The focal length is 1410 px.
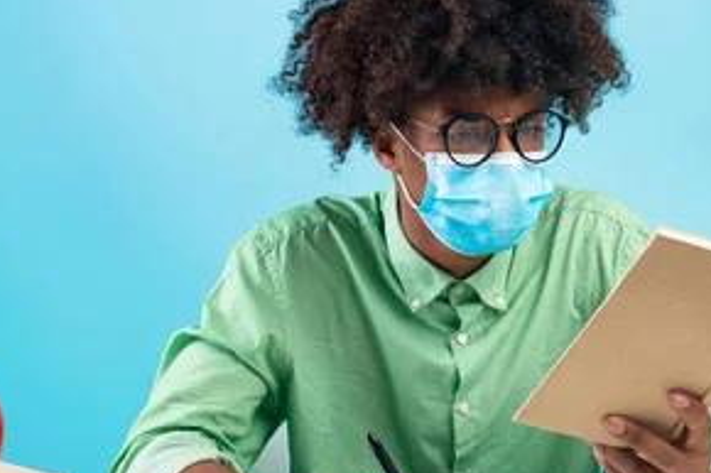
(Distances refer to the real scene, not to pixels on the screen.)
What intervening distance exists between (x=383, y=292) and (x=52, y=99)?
140cm

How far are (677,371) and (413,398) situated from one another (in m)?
0.67

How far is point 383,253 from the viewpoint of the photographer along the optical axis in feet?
6.72

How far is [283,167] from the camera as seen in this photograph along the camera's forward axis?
3.26 meters

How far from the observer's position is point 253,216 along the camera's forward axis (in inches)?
128

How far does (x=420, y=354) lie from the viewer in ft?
6.51

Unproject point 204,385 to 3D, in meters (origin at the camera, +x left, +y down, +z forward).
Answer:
(0.20, 0.20, 1.88)

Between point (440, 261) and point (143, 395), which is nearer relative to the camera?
point (440, 261)

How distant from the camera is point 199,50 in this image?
3.22 metres

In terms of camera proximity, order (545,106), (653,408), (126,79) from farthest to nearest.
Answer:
1. (126,79)
2. (545,106)
3. (653,408)

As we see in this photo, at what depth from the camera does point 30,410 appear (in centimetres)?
322

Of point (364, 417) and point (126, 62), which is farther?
point (126, 62)

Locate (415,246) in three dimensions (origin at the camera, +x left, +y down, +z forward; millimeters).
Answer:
(-85, 14, 2002)

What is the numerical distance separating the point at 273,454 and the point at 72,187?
1371 millimetres

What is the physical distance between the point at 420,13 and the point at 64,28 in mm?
1409

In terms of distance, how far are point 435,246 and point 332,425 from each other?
11.5 inches

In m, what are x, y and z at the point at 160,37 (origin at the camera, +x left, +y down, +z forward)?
(0.43, -0.44, 3.21)

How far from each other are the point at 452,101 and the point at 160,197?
4.68 ft

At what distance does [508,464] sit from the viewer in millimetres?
1980

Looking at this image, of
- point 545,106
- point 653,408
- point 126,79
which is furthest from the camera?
point 126,79

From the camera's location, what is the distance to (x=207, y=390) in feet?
6.17

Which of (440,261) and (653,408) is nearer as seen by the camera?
(653,408)

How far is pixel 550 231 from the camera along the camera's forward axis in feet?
6.77
